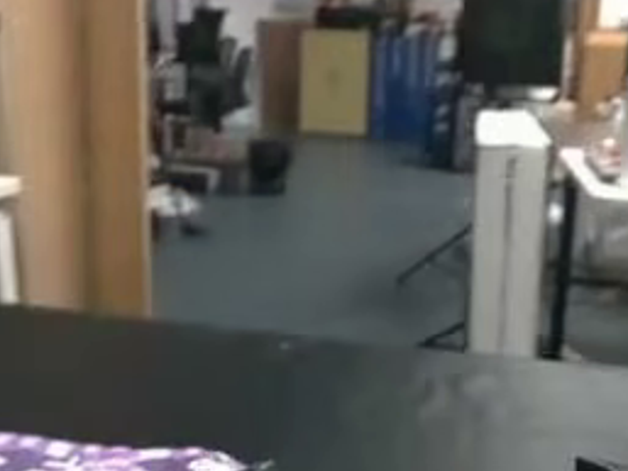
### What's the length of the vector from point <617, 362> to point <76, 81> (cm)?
194.8 cm.

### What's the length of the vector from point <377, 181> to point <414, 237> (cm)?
150.6 cm.

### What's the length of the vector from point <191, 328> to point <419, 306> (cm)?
258.9 cm.

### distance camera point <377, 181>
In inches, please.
226.5 in.

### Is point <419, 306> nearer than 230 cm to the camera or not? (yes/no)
No.

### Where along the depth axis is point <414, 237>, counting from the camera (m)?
4.302 m.

